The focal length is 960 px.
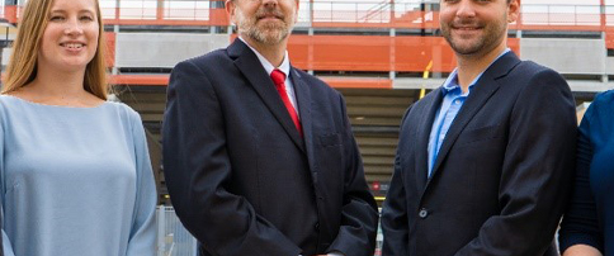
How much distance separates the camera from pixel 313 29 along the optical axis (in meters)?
21.0

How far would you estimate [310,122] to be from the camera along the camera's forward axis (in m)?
3.23

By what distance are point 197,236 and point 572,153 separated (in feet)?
3.85

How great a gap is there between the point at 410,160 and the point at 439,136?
0.41 feet

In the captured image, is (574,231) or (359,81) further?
(359,81)

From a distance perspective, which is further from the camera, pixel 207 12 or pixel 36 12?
pixel 207 12

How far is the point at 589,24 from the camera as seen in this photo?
68.1 ft

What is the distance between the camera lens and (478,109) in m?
3.00

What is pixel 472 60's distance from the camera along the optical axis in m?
3.12

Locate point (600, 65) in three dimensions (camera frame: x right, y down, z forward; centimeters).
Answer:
(630, -135, 2079)

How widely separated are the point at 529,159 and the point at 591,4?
19155 mm

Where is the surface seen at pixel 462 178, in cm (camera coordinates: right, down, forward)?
(47, 15, 294)

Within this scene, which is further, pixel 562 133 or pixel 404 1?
pixel 404 1

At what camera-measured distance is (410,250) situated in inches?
121

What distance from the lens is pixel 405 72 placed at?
839 inches

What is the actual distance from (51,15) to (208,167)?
0.78 m

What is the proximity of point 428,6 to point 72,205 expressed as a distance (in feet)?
60.8

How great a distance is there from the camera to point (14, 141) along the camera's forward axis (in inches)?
122

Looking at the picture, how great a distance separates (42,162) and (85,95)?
1.27 ft

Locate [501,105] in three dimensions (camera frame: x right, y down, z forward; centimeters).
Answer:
(59, -7, 296)

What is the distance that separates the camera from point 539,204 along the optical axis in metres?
2.78
